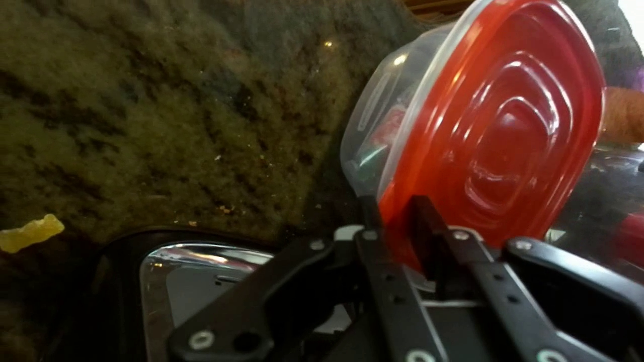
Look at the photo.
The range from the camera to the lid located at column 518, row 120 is 19 cm.
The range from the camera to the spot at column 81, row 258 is 22 cm.
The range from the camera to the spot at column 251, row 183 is 25 cm.
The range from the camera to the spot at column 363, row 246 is 12 cm.
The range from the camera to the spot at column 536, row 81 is 19 cm.
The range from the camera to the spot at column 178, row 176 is 23 cm.
